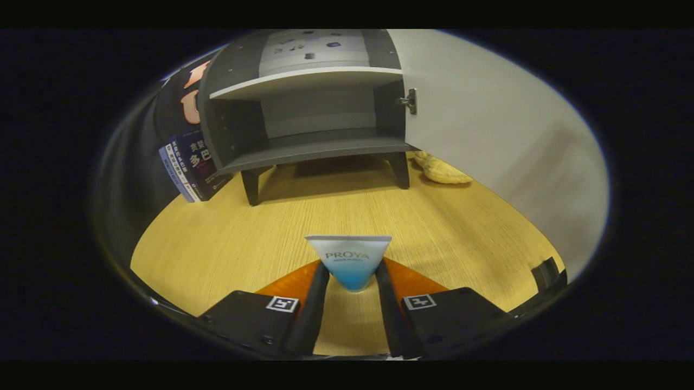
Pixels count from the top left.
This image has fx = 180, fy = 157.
Between the point at [445, 292] and the point at [393, 254], the one closer to the camera is the point at [445, 292].
The point at [242, 300] sits 6.4 cm from the camera.
Measured from the camera, the point at [242, 298] is 6.6 cm away.
The distance from the point at [445, 292] to the point at [257, 311] is 10.0 cm.
In camera coordinates, the point at [436, 274] has a depth of 16.6 cm.
